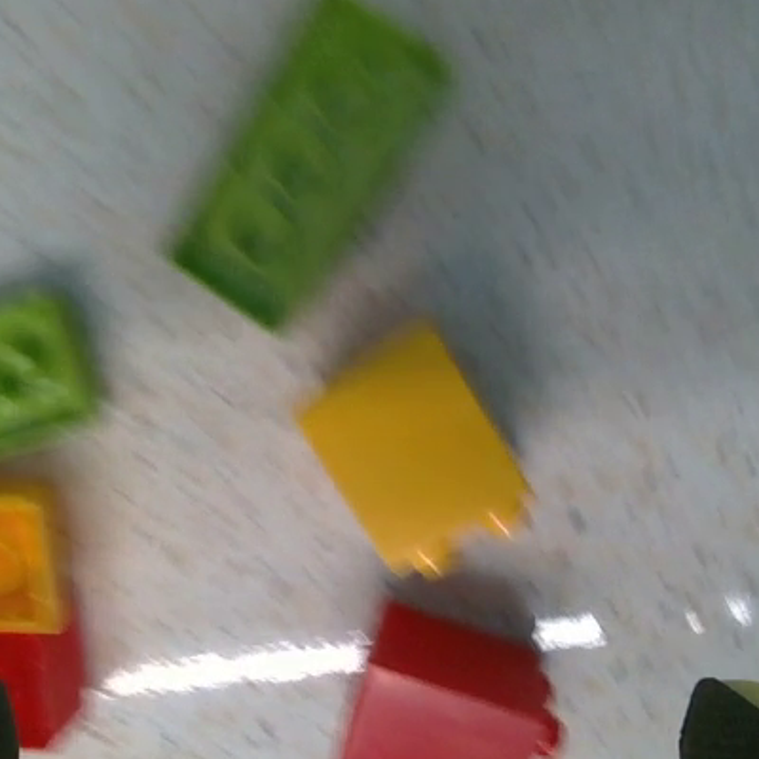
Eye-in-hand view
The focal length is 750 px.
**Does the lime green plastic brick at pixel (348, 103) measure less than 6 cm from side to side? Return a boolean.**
true

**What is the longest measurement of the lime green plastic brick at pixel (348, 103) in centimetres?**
around 6.3 cm

